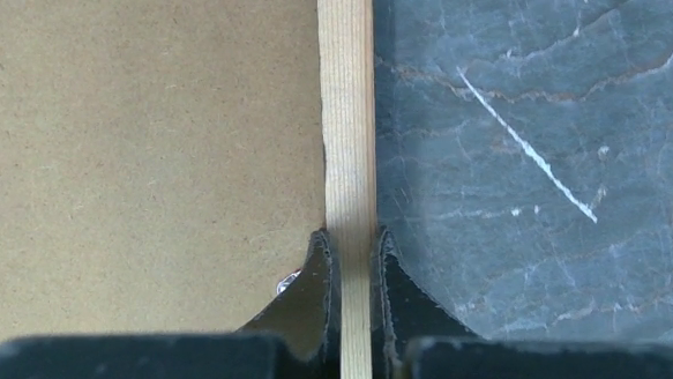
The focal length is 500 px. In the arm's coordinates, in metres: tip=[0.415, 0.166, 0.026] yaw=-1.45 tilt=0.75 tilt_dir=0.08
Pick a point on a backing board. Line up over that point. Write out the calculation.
Backing board: pixel (97, 140)
Where the gripper would land: (358, 233)
Error right in the picture: about -0.080 m
Error up in the picture: about 0.030 m
Picture right, in the arm's axes = (cos(yaw), sin(yaw)) = (cos(-1.45), sin(-1.45)) = (0.121, -0.993)
Picture up, in the arm's axes = (-sin(yaw), cos(yaw)) = (0.993, 0.121)
Move = error right * picture right + error up * picture up = -0.080 * (0.121, -0.993) + 0.030 * (0.993, 0.121) = (0.020, 0.083) m
Target = tip + move = (0.415, 0.166) + (0.020, 0.083) = (0.435, 0.249) m
Distance to move = sqrt(0.020^2 + 0.083^2) = 0.085 m
Lined up to begin with (within 0.02 m)? 0.085 >= 0.02, so no
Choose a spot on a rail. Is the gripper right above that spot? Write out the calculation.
Rail: pixel (345, 81)
Where the gripper would land: (358, 233)
Error right in the picture: about -0.004 m
Error up in the picture: about 0.048 m
Picture right, in the arm's axes = (cos(yaw), sin(yaw)) = (cos(-1.45), sin(-1.45)) = (0.121, -0.993)
Picture up, in the arm's axes = (-sin(yaw), cos(yaw)) = (0.993, 0.121)
Move = error right * picture right + error up * picture up = -0.004 * (0.121, -0.993) + 0.048 * (0.993, 0.121) = (0.047, 0.010) m
Target = tip + move = (0.415, 0.166) + (0.047, 0.010) = (0.462, 0.176) m
Distance to move = sqrt(0.047^2 + 0.010^2) = 0.048 m
Lined up (within 0.02 m)? 0.048 >= 0.02, so no
